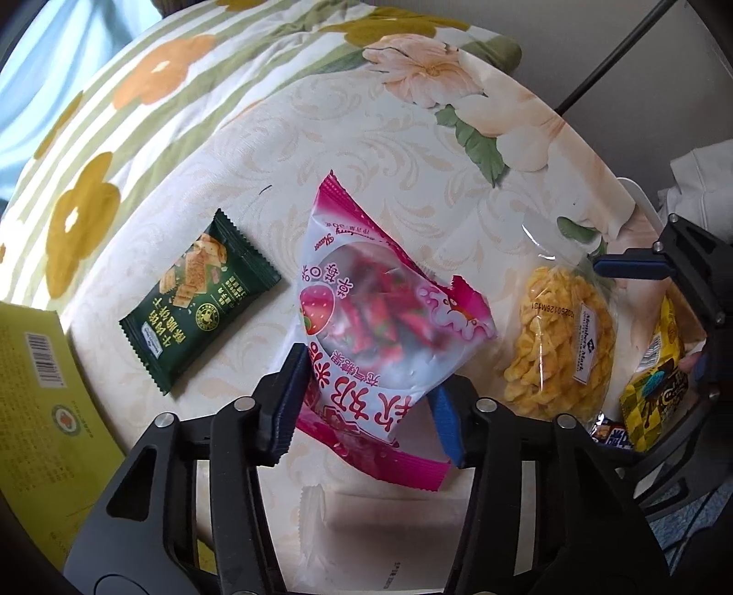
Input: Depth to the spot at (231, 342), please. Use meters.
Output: I'd say 0.129 meters.
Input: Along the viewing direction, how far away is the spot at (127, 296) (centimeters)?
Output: About 12.8 centimeters.
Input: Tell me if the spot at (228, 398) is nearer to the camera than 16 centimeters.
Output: yes
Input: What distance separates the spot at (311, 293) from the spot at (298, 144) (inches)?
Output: Around 3.8 inches, point to point.
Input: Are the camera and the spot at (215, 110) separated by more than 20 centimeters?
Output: yes
